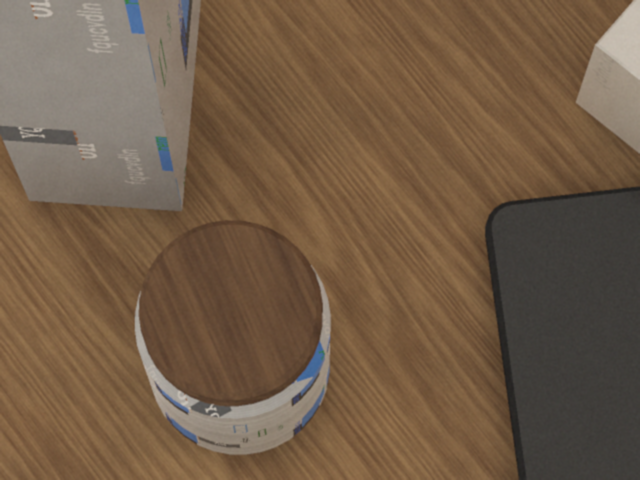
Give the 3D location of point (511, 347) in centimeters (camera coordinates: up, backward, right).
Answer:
(-3.7, -83.2, 6.6)

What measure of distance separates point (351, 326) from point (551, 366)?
0.070 m

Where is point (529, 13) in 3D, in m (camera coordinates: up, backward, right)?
(0.081, -0.871, 0.075)

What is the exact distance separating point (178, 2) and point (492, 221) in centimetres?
14.3

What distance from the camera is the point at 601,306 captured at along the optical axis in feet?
2.741

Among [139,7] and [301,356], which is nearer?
[139,7]

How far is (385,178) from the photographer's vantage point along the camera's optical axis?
33.68 inches

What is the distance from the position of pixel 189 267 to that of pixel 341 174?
12.1 centimetres

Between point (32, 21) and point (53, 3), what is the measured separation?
0.018 m

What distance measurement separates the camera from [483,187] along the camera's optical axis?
85.5 cm

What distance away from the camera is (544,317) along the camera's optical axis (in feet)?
2.738

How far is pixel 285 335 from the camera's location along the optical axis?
0.744 m

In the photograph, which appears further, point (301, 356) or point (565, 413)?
point (565, 413)

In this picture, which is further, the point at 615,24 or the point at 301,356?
the point at 615,24

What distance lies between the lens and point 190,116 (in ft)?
2.822

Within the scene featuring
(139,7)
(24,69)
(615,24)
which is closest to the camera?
(139,7)

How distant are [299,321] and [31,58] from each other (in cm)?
11.9

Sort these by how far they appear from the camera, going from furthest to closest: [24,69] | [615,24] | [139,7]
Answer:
[615,24] → [24,69] → [139,7]

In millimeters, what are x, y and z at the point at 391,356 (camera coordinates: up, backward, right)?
(-40, -840, 25)

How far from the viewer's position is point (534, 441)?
82.4 centimetres

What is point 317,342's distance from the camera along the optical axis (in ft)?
2.463

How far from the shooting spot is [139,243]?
85.0cm

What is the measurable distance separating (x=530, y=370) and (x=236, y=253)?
0.434 ft
